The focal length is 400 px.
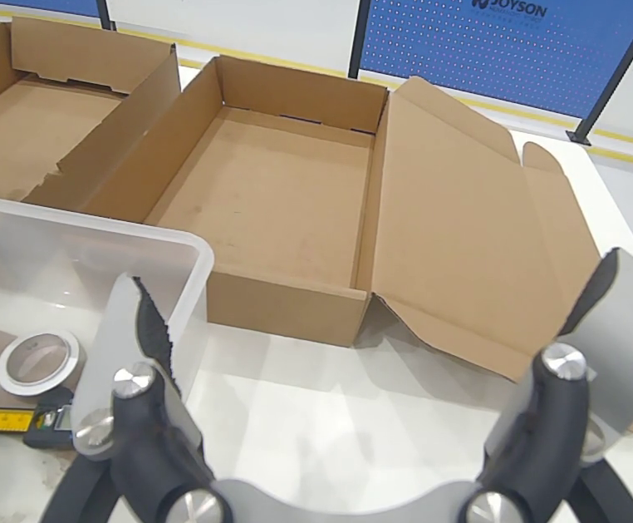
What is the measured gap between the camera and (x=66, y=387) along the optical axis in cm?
26.0

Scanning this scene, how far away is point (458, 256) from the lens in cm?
32.6

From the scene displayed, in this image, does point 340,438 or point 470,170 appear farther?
point 470,170

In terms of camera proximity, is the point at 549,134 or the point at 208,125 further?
the point at 549,134

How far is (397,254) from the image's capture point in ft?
0.97

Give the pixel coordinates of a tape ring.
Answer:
(36, 362)

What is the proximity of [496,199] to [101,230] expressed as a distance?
366mm

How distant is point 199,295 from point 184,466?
15.2cm

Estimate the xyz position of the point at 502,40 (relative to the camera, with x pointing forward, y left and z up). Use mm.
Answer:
(2059, -1029, 1223)

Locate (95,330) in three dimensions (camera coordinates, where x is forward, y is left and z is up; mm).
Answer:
(301, 161, -50)

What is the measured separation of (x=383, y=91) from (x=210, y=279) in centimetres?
32.8

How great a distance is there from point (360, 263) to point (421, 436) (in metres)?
0.14

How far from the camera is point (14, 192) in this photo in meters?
0.38

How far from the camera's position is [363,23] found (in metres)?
2.15

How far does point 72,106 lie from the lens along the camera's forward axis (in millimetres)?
482

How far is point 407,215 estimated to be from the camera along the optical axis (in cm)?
33.0

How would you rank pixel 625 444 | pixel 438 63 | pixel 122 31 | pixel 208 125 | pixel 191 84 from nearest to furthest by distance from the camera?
pixel 625 444 < pixel 191 84 < pixel 208 125 < pixel 438 63 < pixel 122 31

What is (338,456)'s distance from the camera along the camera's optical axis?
0.850 ft
